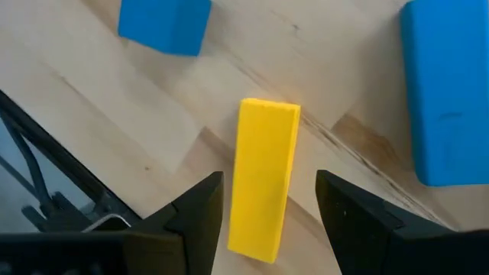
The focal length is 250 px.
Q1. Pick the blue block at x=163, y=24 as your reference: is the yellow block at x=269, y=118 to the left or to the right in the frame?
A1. right

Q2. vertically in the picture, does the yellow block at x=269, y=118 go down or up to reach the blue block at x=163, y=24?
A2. up

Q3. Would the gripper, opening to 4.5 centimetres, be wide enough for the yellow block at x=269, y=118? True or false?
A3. True.

